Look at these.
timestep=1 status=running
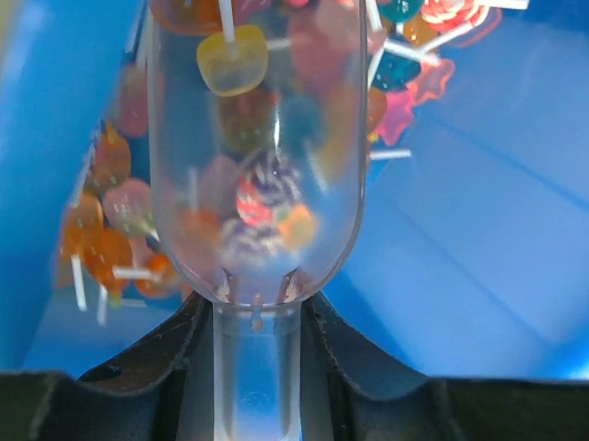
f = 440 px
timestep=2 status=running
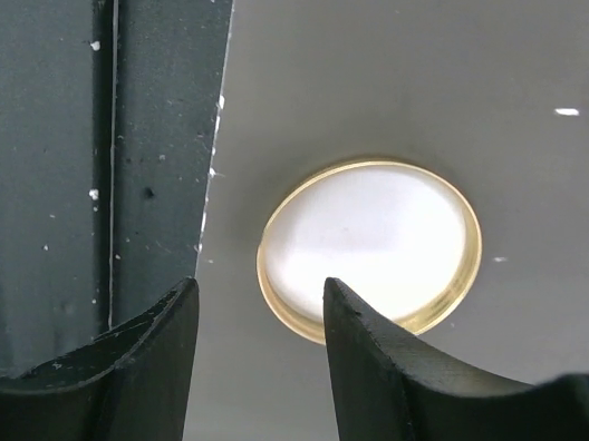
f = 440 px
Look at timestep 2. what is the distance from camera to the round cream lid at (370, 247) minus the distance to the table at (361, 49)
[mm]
33 mm.
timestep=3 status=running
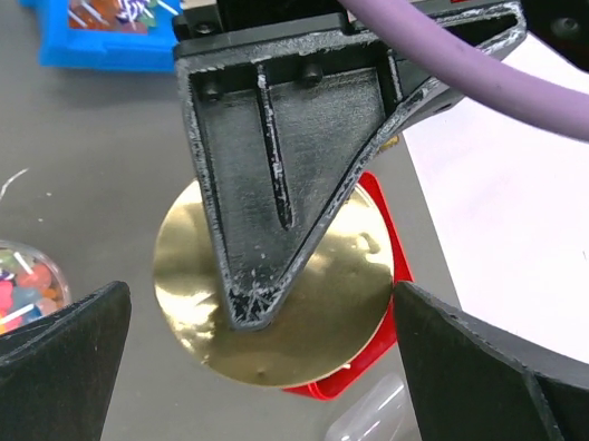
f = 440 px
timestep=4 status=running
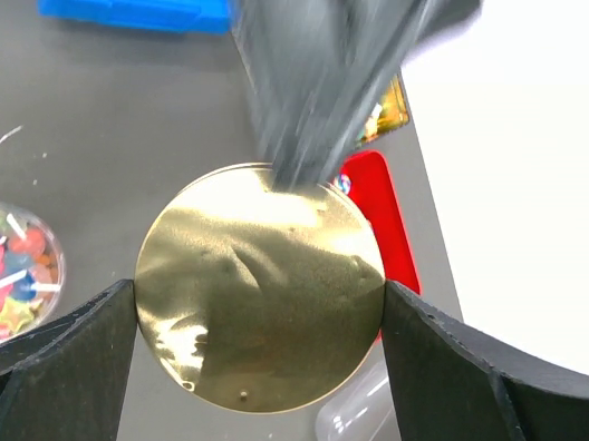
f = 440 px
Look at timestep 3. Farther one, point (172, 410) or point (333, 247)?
Point (172, 410).
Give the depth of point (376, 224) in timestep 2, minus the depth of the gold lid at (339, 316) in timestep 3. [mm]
22 mm.
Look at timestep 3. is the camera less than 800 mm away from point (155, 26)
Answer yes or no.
Yes.
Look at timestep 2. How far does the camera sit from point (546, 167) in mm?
164 mm.
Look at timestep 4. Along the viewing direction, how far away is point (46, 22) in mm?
316 mm.
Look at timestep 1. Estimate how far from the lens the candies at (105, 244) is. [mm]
171 mm.
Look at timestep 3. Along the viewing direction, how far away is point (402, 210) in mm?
612 mm.
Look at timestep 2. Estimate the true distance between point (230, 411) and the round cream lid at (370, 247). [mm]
119 mm.
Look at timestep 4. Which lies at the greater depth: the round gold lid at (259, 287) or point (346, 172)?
Point (346, 172).
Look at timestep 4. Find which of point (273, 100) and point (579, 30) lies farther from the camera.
Point (579, 30).
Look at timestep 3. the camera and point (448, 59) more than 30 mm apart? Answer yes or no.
Yes.
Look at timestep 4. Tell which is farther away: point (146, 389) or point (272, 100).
Point (146, 389).
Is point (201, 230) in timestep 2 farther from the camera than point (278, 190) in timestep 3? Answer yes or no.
Yes.
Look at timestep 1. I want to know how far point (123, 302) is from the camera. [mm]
191 mm.
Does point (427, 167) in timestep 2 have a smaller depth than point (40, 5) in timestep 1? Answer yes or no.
No.
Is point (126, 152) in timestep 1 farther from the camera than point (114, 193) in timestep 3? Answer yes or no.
No.
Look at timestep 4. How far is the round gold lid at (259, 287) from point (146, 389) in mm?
257 mm.
